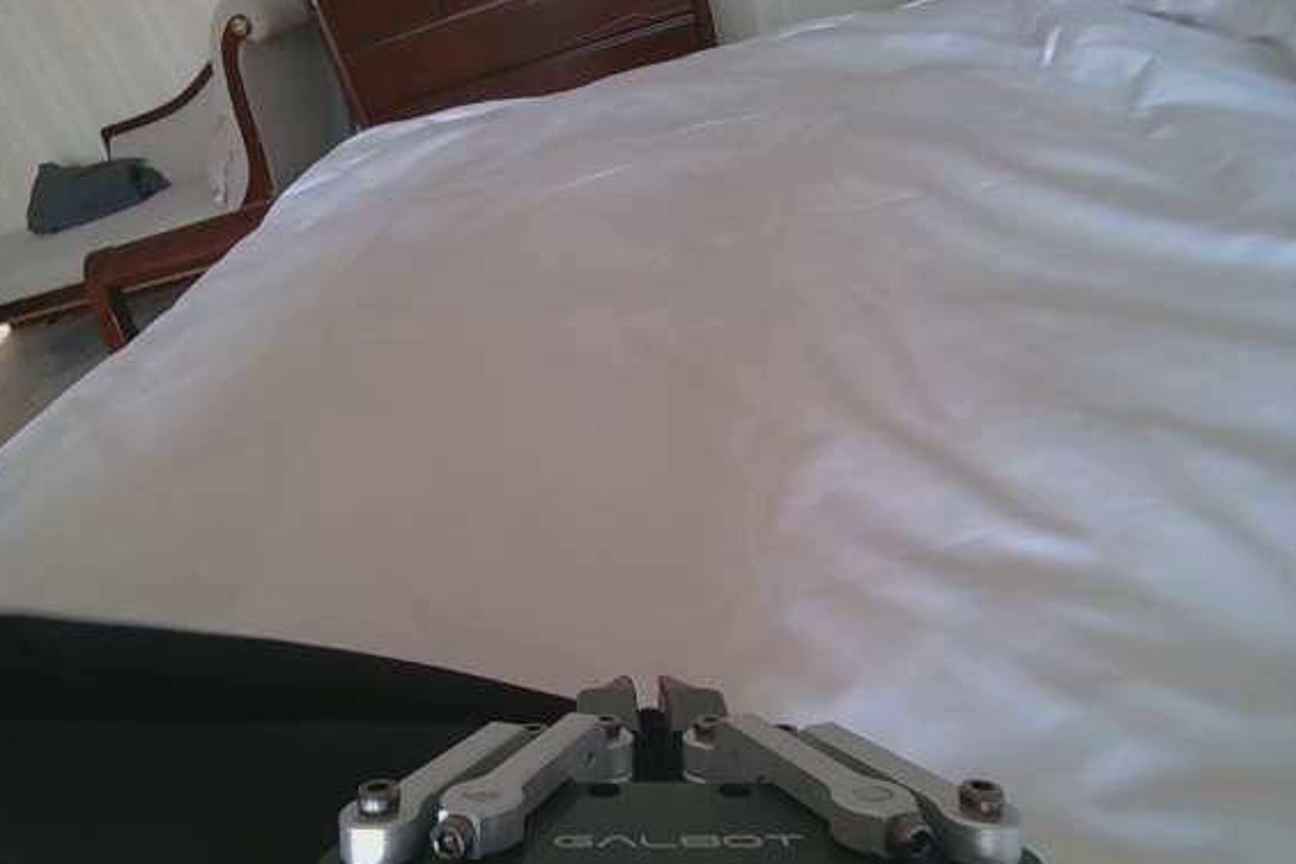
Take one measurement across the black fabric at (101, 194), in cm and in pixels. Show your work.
Actual size ≈ 42.5 cm
Opposite edges: (31, 199), (157, 191)
Size in the image = √((157 - 31)² + (199 - 191)²) = 126 px
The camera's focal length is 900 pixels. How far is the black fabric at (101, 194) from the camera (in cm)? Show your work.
Distance from the camera = focal length × actual size / size in the image = 900 × 42.5 / 126 = 303.6 cm
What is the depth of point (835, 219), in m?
0.612
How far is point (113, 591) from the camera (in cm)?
47.7
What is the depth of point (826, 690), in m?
0.317
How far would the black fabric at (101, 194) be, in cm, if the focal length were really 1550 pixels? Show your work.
Distance from the camera = focal length × actual size / size in the image = 1550 × 42.5 / 126 = 522.8 cm
